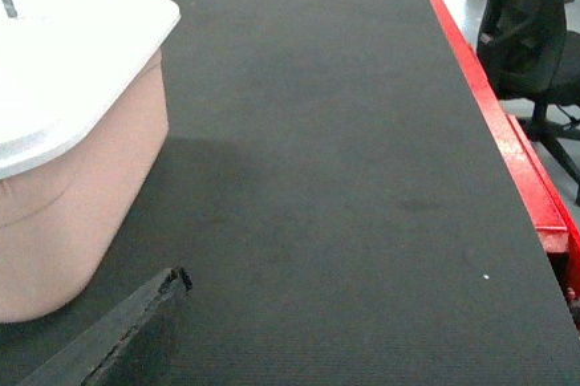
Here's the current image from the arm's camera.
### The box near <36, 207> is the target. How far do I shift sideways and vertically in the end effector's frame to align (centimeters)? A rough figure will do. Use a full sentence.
The in-plane displacement from the gripper axis to the box near <36, 207> amounts to 20 cm left and 11 cm down.

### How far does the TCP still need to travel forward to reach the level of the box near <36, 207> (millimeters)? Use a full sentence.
Projected onto the approach axis, the distance from the fingertips to the box near <36, 207> comes to 181 mm.

